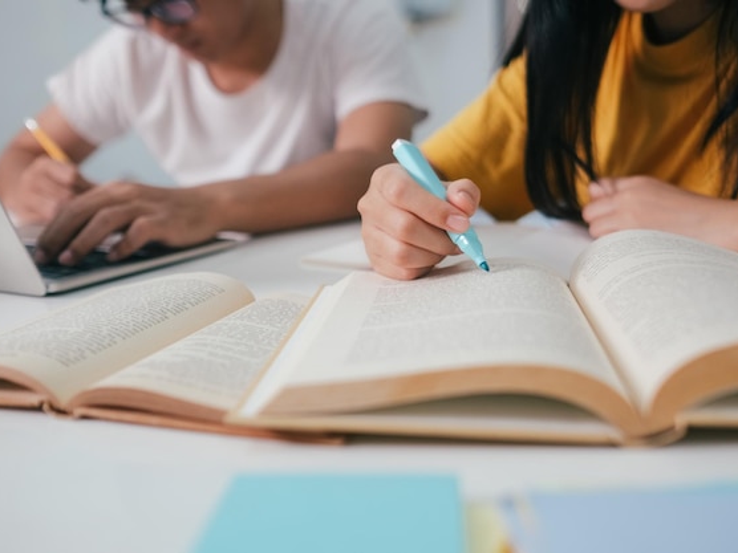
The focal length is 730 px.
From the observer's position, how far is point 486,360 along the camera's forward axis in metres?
0.34

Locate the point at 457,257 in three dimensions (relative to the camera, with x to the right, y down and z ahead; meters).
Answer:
(0.08, -0.02, 0.67)

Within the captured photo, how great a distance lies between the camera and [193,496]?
0.32m

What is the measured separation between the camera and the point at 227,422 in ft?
1.14

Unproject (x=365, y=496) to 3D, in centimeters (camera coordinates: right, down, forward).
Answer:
(0, 9, 30)

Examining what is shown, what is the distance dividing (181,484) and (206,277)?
299 mm

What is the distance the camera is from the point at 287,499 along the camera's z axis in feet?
0.98

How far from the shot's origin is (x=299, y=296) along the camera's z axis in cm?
57

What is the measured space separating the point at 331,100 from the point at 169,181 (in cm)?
131

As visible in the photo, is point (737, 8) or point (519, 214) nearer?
point (737, 8)

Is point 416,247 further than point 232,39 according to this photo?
No

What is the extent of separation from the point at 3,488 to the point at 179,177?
3.85ft

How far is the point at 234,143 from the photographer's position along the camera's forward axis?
1361 mm

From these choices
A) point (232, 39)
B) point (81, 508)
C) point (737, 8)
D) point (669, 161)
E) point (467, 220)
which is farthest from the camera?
point (232, 39)

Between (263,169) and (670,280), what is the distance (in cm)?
103

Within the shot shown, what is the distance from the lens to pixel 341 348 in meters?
0.39

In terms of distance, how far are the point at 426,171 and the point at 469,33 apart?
1.92 meters

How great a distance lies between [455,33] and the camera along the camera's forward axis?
2.34 m

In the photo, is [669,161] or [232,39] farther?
[232,39]

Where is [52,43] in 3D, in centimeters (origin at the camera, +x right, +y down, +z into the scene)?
(-96, -71, 225)

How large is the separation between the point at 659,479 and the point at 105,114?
4.37 ft

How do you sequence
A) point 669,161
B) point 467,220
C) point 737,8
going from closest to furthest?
1. point 467,220
2. point 737,8
3. point 669,161

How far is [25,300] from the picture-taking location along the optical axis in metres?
0.69
